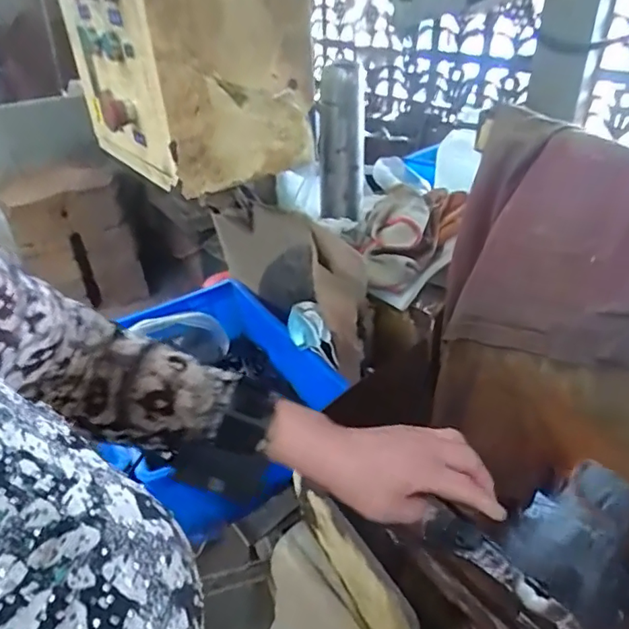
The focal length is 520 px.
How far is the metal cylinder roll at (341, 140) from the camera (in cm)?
76.2
